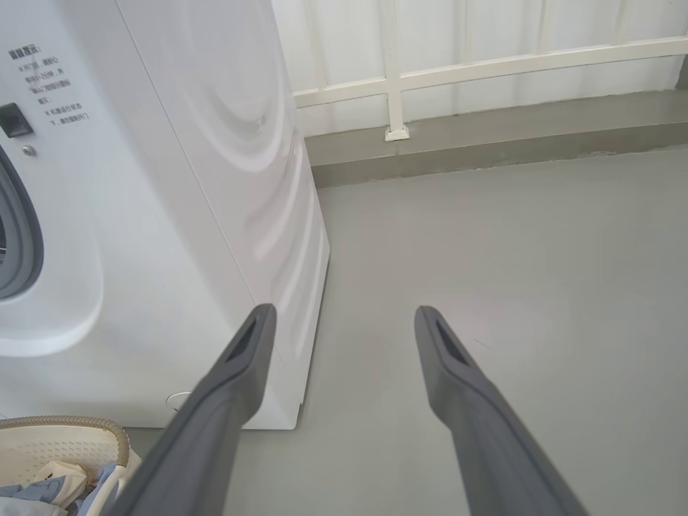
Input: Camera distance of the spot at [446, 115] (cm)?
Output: About 102.0 cm.
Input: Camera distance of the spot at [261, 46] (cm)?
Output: About 43.1 cm.
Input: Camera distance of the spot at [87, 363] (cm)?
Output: About 38.3 cm.
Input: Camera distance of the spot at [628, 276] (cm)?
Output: About 56.4 cm.
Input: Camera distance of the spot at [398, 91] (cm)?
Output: About 89.3 cm.
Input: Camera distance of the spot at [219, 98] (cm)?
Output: About 31.7 cm.
